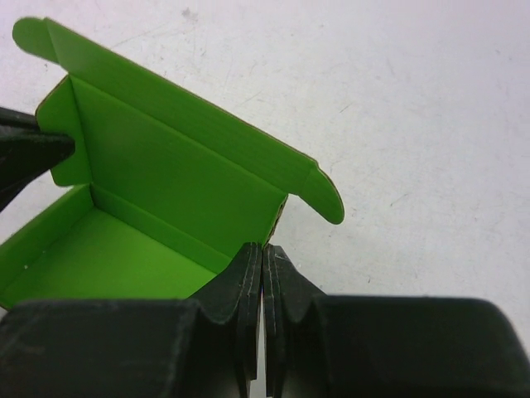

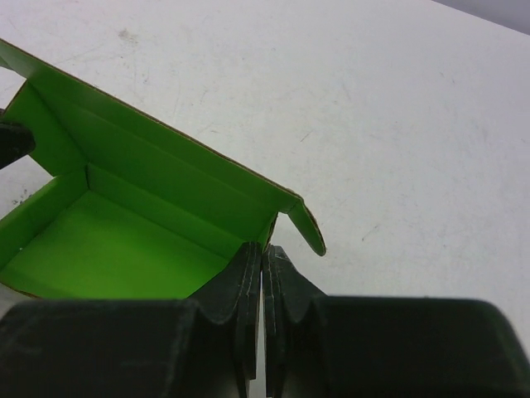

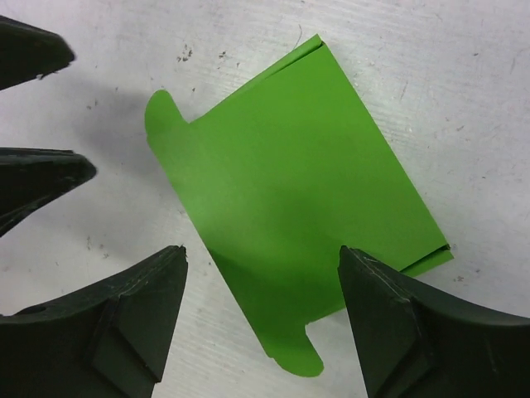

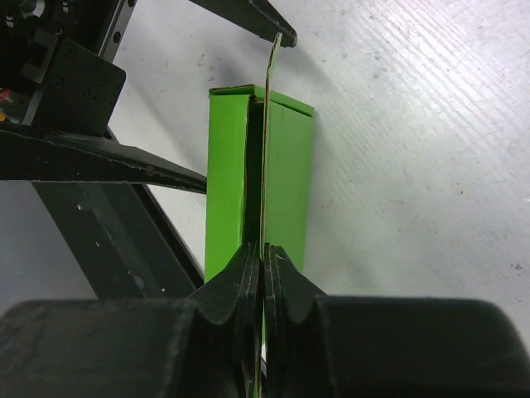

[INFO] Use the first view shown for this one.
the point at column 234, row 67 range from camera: 31 centimeters
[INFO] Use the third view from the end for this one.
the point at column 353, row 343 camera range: 3 centimeters
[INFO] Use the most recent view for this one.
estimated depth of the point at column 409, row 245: 20 centimeters
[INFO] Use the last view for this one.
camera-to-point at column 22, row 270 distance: 43 centimeters
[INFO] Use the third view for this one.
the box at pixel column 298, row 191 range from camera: 16 centimeters
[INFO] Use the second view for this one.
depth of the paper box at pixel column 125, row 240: 20 centimeters
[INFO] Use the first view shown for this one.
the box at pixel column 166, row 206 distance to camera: 18 centimeters
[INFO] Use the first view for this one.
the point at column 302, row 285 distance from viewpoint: 8 centimeters
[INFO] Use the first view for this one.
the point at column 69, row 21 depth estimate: 31 centimeters
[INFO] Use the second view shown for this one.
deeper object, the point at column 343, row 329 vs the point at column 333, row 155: The point at column 333, row 155
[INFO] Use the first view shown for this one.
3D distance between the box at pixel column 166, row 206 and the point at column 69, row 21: 25 centimeters
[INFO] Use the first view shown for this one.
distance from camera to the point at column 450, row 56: 36 centimeters
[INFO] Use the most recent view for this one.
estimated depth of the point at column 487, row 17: 17 centimeters
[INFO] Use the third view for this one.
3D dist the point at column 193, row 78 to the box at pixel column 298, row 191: 11 centimeters
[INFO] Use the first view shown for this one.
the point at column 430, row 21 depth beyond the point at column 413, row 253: 13 centimeters
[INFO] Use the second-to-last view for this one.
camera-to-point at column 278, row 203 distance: 16 centimeters
